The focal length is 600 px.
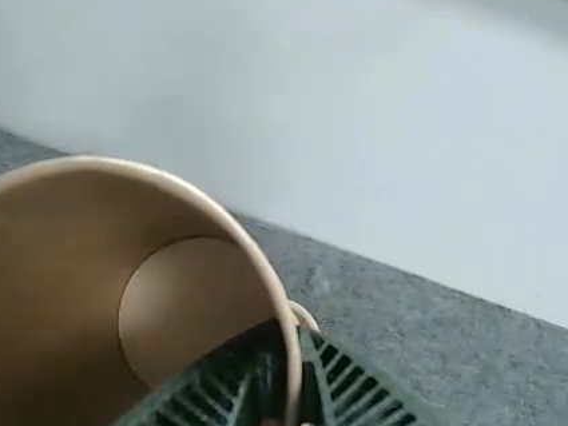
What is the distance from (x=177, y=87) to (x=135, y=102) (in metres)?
0.04

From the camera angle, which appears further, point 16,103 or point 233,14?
point 16,103

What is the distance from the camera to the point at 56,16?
41.5 cm

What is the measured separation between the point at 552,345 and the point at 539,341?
0.01 metres

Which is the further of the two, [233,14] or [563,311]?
[563,311]

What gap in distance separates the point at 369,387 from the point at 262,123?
0.32 m

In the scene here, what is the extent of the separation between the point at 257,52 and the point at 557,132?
0.19 m

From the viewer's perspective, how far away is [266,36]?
1.225ft

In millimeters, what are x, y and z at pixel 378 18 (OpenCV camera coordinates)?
(54, -111, 342)

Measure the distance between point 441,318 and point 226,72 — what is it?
9.02 inches

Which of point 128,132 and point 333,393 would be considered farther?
point 128,132

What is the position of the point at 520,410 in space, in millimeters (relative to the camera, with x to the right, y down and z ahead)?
(155, 130, 385)

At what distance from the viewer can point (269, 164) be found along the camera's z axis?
438 mm

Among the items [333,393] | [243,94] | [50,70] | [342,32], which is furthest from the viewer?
[50,70]

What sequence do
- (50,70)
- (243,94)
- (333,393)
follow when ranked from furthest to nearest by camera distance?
(50,70) > (243,94) > (333,393)

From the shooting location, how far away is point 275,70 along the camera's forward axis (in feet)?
1.27

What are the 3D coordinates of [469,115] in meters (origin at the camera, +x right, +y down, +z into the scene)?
(0.113, -0.059, 0.361)

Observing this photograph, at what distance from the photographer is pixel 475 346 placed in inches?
16.44

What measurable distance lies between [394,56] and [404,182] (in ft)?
0.30

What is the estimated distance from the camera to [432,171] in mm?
395

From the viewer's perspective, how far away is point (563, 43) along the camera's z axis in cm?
31.6

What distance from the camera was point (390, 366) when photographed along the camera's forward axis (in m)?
0.39

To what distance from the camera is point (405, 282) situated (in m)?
0.45
